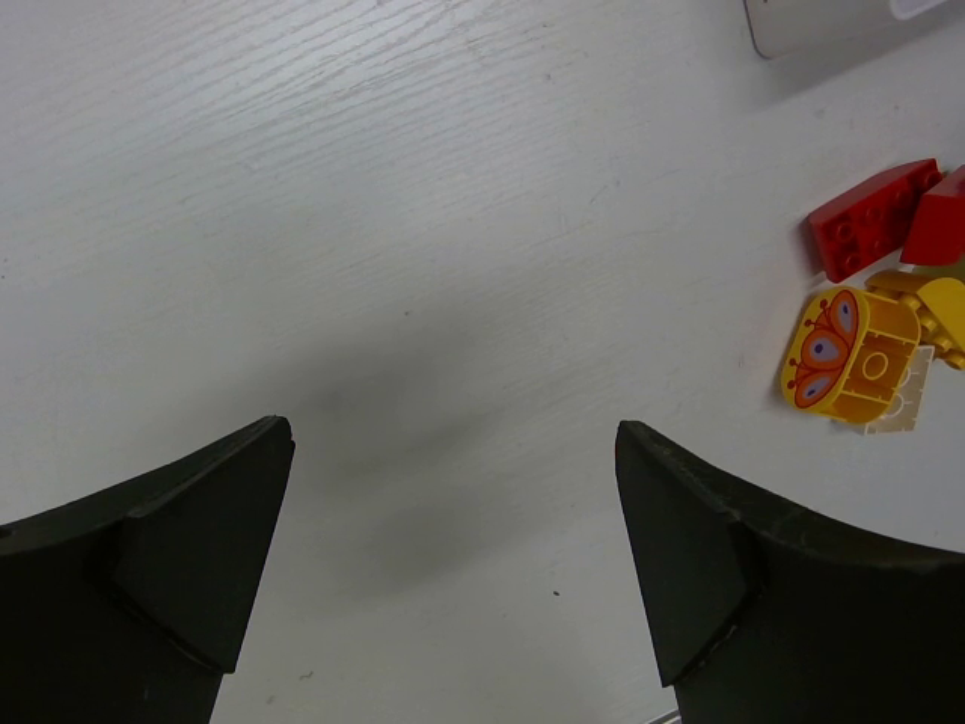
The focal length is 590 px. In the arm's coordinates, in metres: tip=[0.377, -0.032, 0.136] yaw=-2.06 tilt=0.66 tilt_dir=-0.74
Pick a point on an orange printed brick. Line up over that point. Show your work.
Orange printed brick: pixel (845, 355)
Spot straight below the gripper: (408, 338)
Gap right in the image ≈ 0.197 m
Gap up in the image ≈ -0.008 m
Image right, in the arm's axes = (cos(yaw), sin(yaw)) = (cos(-2.06), sin(-2.06)) = (-0.470, -0.883)
Image up, in the arm's axes = (-sin(yaw), cos(yaw)) = (0.883, -0.470)
Move = gap right × image right + gap up × image up = 0.197 × (-0.470, -0.883) + (-0.008) × (0.883, -0.470) = (-0.100, -0.170) m
Goal = tip + move = (0.377, -0.032) + (-0.100, -0.170) = (0.277, -0.202) m
Length of the move = √((-0.100)² + (-0.170)²) = 0.197 m
Already lined up (within 0.02 m)? 0.197 ≥ 0.02, so no
